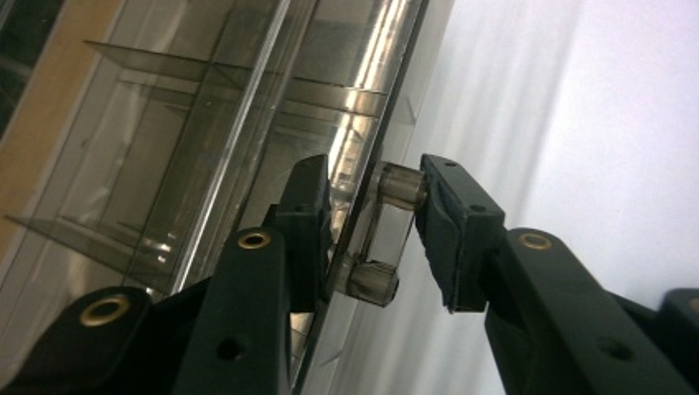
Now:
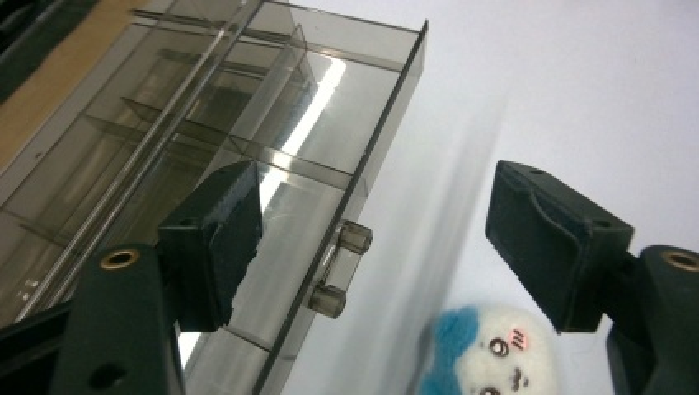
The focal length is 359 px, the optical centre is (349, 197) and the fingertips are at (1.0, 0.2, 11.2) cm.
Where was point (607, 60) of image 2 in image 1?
out of view
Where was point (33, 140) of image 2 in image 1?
[74, 126]
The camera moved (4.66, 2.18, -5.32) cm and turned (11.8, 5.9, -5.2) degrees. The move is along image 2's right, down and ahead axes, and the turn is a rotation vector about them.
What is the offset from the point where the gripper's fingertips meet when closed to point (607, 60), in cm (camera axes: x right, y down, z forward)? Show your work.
In image 1: out of view, so can't triangulate
Depth ≈ 25.2 cm
Right of the camera ≈ 18.3 cm
Down from the camera ≈ -9.8 cm
From the fingertips = (right, down, depth) - fingertips = (18.3, -9.8, 25.2) - (1.0, 0.2, 11.2) = (17.3, -10.0, 14.0) cm
Is that point where the fingertips would close? no
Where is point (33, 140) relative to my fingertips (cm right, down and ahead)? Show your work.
In image 1: (74, 126)
Lens distortion: small
Without the rotation = (74, 126) rotated by (-11.8, -5.9, 5.2) degrees = (24, 170)
Parallax in y = 170 - 140 = 30 px
Pixels from centre = 170 - 197 = -27 px
Depth = (focal length · move down - pixels from centre · move ahead) / parallax = (359 · 2.18 - (-27) · (-5.32)) / 30 = (782.62 - 143.64) / 30 = 638.98 / 30 = 21.3 cm
Right of the camera ≈ -19.0 cm
Down from the camera ≈ -3.4 cm
From the fingertips = (right, down, depth) - fingertips = (-19.0, -3.4, 21.3) - (1.0, 0.2, 11.2) = (-20.0, -3.6, 10.1) cm
Is that point where the fingertips would close? no
